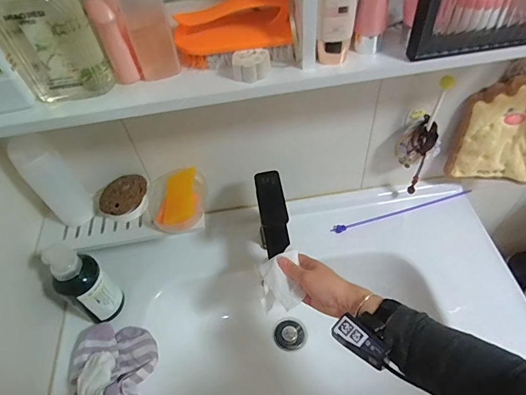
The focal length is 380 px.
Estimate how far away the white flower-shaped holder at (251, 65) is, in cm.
43.4
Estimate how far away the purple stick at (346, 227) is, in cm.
76.6
